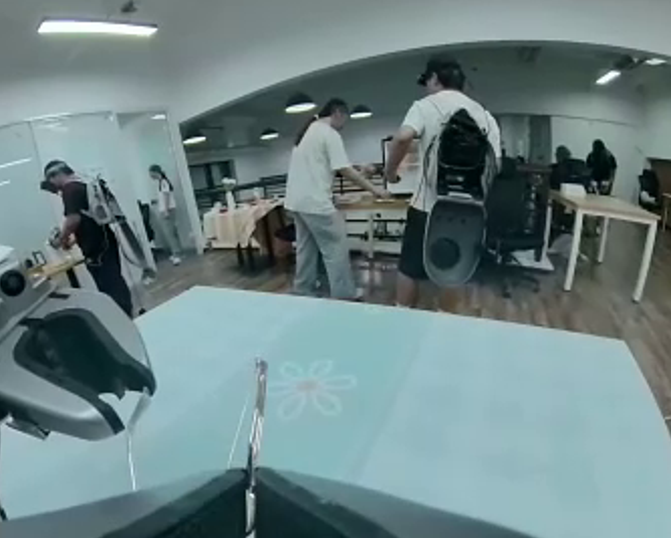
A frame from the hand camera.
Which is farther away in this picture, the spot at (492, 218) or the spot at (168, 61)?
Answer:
The spot at (168, 61)
